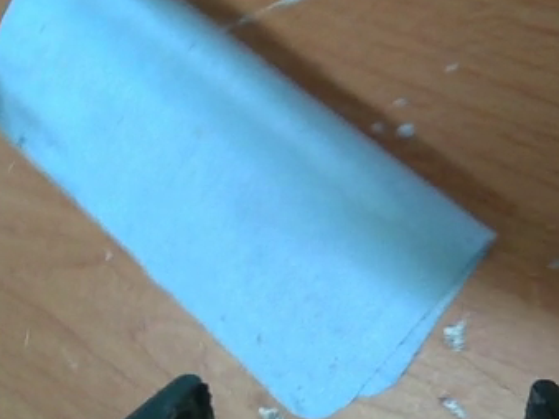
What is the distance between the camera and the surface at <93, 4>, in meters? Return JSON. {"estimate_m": 0.18}
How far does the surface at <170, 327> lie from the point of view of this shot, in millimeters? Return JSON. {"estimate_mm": 178}
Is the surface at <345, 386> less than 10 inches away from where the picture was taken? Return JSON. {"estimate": true}
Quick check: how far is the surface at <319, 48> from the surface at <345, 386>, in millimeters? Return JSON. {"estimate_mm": 81}
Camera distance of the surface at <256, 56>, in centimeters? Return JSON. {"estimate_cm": 16}
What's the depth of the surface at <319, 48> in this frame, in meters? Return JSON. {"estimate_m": 0.15}
